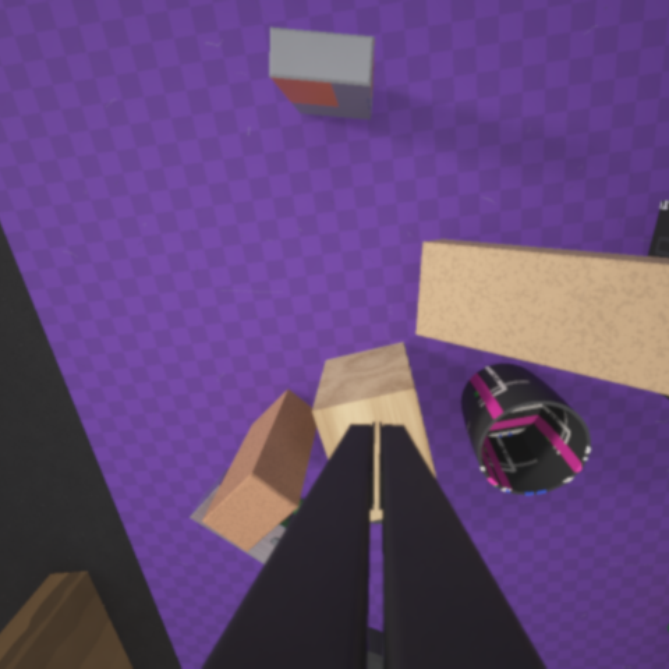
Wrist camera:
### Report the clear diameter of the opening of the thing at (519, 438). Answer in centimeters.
4.8 cm

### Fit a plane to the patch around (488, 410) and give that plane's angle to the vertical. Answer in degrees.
0°

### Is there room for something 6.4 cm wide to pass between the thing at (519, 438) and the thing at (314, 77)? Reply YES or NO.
YES

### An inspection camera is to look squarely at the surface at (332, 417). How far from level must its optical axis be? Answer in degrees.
90°

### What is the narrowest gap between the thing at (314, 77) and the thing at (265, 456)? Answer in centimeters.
14.2 cm

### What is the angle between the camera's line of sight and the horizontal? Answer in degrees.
70°

